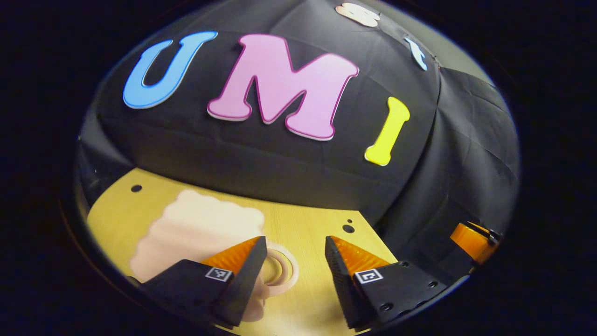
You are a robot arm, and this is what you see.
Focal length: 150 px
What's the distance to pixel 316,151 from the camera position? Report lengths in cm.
46.0 cm
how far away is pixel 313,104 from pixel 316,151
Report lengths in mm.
165 mm
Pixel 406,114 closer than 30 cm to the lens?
no
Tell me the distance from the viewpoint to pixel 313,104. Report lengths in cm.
36.6 cm
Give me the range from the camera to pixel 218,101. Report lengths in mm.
297 mm
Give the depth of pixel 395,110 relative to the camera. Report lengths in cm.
43.9 cm
